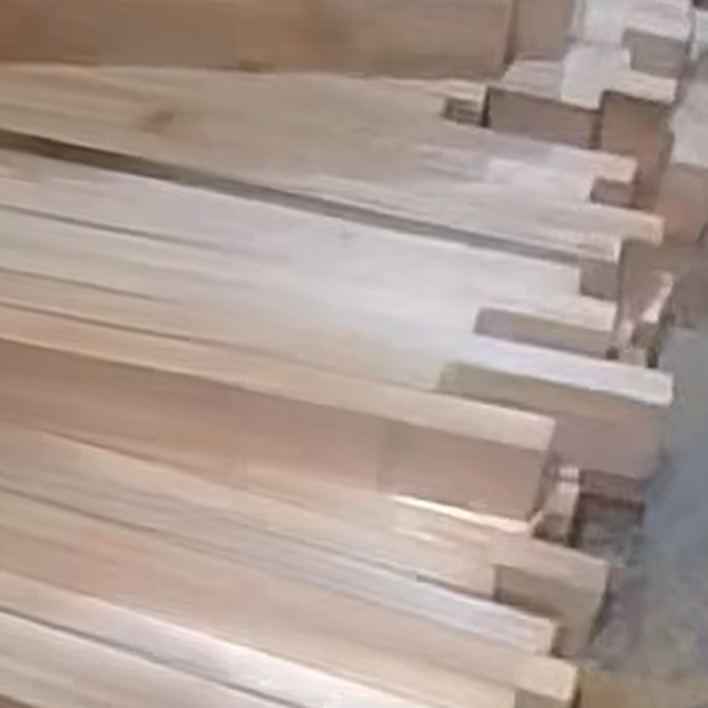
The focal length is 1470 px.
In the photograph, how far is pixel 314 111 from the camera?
0.790 m

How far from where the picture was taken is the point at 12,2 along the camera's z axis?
2.476ft

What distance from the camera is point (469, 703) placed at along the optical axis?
628mm

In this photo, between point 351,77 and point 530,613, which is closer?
point 530,613

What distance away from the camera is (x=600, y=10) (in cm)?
85.0

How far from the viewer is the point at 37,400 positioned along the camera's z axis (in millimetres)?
692

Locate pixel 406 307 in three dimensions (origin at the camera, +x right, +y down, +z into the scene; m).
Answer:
(0.025, -0.022, 0.693)

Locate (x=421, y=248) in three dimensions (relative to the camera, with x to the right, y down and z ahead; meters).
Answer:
(0.033, -0.052, 0.721)

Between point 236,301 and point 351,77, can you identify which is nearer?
point 236,301

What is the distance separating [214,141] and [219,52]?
0.162ft

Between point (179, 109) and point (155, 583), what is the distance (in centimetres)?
26.2

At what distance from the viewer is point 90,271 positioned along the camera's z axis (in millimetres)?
696

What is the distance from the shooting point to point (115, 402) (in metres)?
0.683

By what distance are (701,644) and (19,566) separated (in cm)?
32.7

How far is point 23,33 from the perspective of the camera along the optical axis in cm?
77.0

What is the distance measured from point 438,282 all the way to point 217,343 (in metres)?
0.112

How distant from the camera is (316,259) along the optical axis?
0.713 metres

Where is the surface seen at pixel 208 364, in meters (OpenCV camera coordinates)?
(-0.066, 0.005, 0.664)

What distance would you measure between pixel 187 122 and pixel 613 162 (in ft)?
0.730

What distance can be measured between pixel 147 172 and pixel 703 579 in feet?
1.137
